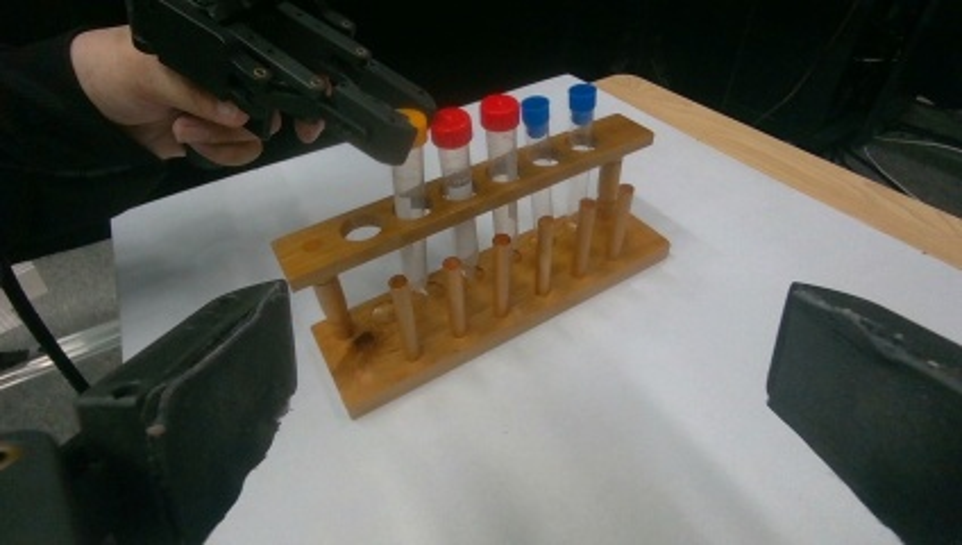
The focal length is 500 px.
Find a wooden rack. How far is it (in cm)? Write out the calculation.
Location: (486, 300)
Opposite edges: (314, 329), (627, 184)
Size in pixels = √((627 − 314)² + (329 − 184)²) = 345 px
Physical size ≈ 21.0 cm
Distance from the camera = focal length × physical size ÷ size in pixels = 500 × 21.0 ÷ 345 = 30.4 cm
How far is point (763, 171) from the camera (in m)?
0.461
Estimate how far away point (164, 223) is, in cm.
42.0
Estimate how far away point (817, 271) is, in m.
0.336
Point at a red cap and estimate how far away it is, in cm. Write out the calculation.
Location: (452, 119)
Opposite edges: (451, 107), (451, 148)
Size in pixels = 148 − 107 = 41 px
Physical size ≈ 2.0 cm
Distance from the camera = focal length × physical size ÷ size in pixels = 500 × 2.0 ÷ 41 = 24.4 cm
